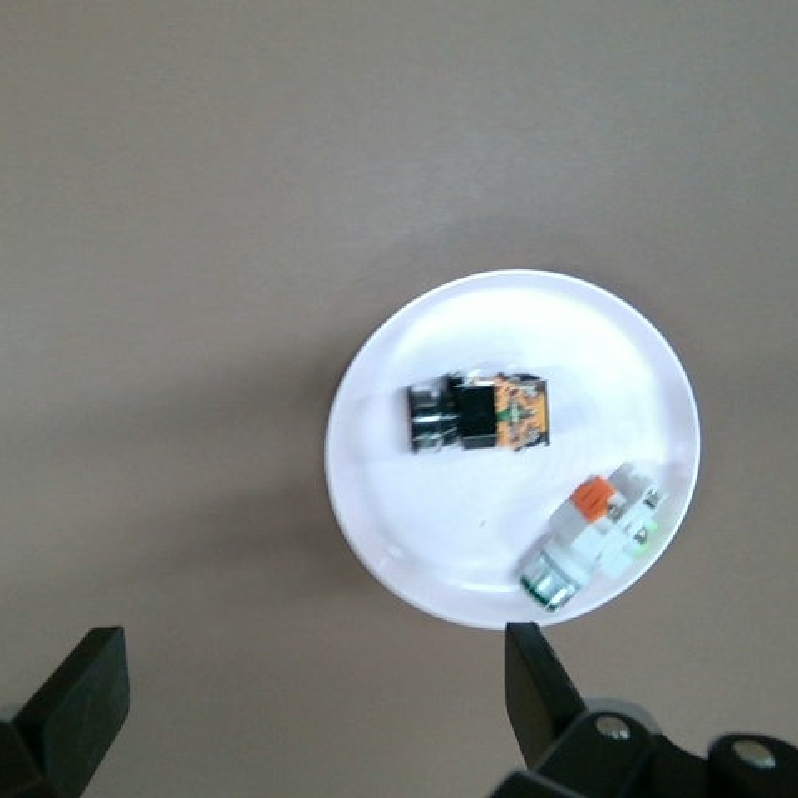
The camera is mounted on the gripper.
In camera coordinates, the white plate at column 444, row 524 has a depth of 344 millimeters.
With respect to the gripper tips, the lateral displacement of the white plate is 59 millimeters to the right.
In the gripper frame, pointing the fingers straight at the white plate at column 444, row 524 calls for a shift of 59 millimeters to the right and 27 millimeters down.
